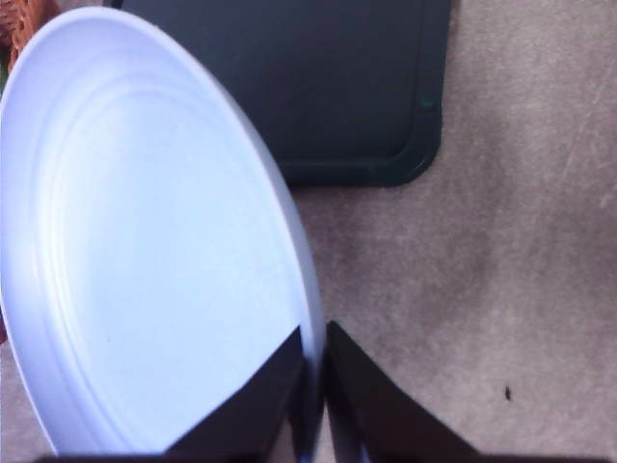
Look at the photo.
Query: What is the range offset of the spot at pixel (x=281, y=100) behind the spot at pixel (x=42, y=55)?
[A] 5 cm
[B] 10 cm
Result: B
Query: closer one? the spot at pixel (x=27, y=408) / the spot at pixel (x=548, y=139)
[A] the spot at pixel (x=548, y=139)
[B] the spot at pixel (x=27, y=408)
Result: A
Query: Say the depth of the spot at pixel (x=589, y=434).
[A] 9 cm
[B] 17 cm
Result: B
Query: Which is closest to the camera between the spot at pixel (x=596, y=74) and the spot at pixel (x=402, y=407)?
[A] the spot at pixel (x=596, y=74)
[B] the spot at pixel (x=402, y=407)
Result: B
